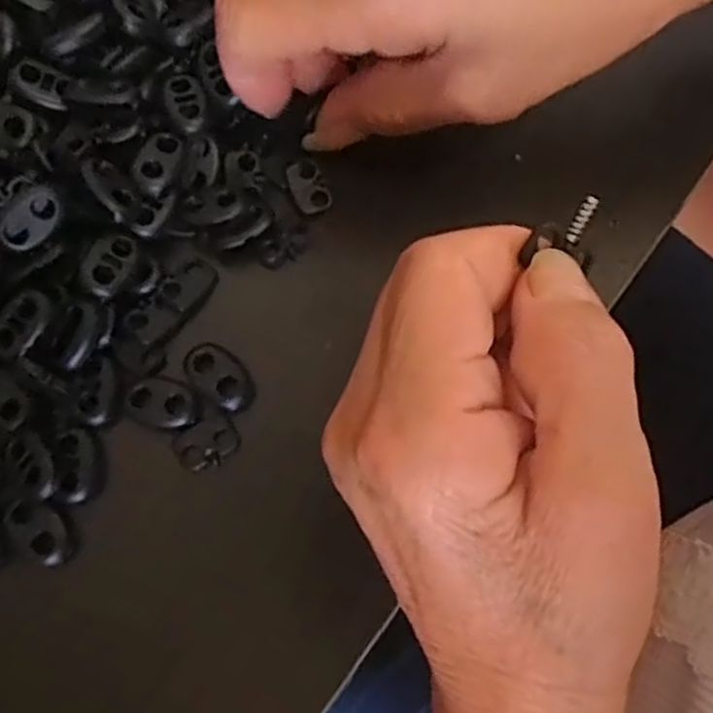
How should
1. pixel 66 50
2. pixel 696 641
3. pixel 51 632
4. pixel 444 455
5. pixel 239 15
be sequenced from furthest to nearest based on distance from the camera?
pixel 51 632 > pixel 696 641 > pixel 66 50 > pixel 239 15 > pixel 444 455

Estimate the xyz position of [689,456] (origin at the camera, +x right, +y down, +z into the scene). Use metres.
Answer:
(0.187, 0.056, 0.401)

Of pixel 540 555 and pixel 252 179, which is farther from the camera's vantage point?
pixel 252 179

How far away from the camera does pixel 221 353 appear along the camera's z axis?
0.212 metres

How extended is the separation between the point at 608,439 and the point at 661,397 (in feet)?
1.015

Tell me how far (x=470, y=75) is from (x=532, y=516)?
11.0 cm

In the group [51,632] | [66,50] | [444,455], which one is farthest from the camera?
[51,632]

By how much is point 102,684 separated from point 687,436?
0.473 metres

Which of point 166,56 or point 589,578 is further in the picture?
point 166,56

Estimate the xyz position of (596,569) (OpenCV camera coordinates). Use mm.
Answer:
(47, 42, 140)

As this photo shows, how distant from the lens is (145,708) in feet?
1.905

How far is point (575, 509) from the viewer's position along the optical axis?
0.135 m

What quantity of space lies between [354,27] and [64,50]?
9.7 centimetres

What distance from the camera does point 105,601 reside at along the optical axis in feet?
2.011

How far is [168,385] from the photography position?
0.209 m

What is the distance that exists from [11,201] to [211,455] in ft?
0.297

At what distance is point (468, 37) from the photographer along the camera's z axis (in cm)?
17.0

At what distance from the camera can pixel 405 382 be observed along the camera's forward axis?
5.62 inches

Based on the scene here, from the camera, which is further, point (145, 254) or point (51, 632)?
point (51, 632)

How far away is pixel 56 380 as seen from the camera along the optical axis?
20.1 centimetres

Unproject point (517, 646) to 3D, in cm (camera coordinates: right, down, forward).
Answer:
(3.3, 6.0, 14.9)

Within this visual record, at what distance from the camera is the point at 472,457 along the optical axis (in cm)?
13.9

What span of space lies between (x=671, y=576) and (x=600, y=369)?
8.50 inches
